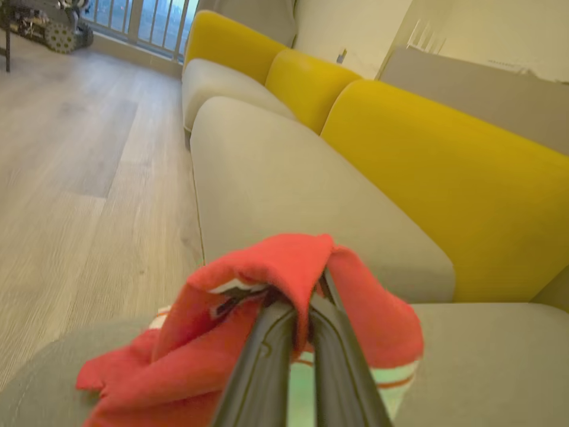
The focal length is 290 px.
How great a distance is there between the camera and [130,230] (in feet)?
3.000

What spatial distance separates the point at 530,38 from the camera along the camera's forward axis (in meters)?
1.238

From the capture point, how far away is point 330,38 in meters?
2.258

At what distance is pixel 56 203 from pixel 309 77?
1.366 metres

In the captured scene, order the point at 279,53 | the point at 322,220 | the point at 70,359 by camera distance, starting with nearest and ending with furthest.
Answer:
the point at 70,359
the point at 322,220
the point at 279,53

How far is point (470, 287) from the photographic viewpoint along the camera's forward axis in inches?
28.19

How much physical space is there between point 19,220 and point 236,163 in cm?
59.2

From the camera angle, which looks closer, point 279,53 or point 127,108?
point 127,108

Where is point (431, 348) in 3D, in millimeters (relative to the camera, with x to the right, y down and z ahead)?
(193, 177, 376)

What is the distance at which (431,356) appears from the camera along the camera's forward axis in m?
0.361

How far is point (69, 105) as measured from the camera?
1520 mm

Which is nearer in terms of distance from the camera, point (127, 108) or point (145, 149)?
point (145, 149)

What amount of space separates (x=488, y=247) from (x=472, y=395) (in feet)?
1.583

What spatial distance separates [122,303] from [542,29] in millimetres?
1875

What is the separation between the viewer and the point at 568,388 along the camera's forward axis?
1.322ft

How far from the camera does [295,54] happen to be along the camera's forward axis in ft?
6.755

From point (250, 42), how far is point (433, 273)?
2.293m

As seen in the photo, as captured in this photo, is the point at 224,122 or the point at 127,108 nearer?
the point at 224,122

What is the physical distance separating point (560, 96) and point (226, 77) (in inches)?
60.14

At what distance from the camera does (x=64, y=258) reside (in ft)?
2.453

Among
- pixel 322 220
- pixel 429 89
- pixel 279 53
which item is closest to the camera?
pixel 322 220

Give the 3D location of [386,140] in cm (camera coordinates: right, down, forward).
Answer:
(37.8, -26.7, 107.5)

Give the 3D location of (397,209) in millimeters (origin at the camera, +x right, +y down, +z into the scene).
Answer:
(335, -12, 863)
